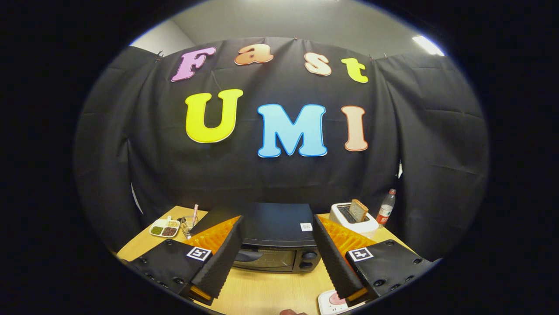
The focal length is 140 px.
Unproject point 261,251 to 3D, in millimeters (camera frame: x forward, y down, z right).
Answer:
(232, 223, -47)

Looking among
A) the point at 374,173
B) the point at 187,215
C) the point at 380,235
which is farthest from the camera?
the point at 374,173

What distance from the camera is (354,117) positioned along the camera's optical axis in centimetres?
66.9

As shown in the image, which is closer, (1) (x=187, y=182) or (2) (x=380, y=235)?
(2) (x=380, y=235)

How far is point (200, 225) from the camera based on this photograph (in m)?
0.28

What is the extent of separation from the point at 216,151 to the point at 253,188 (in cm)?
26.1

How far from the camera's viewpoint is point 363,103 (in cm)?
66.9

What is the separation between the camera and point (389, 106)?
0.63m

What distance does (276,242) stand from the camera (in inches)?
9.75

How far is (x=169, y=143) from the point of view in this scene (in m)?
0.54

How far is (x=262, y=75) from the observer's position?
1.967 ft

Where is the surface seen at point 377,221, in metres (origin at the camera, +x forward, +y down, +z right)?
(0.469, 0.323, 0.430)

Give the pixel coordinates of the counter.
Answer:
(270, 293)

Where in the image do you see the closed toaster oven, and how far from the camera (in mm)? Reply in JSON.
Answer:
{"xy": [275, 239], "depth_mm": 261}

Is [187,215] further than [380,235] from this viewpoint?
Yes

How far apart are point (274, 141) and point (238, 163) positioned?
7.87 inches

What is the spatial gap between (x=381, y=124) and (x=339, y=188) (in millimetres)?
505

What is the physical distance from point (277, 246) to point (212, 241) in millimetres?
210

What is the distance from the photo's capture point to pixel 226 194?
61.1 centimetres
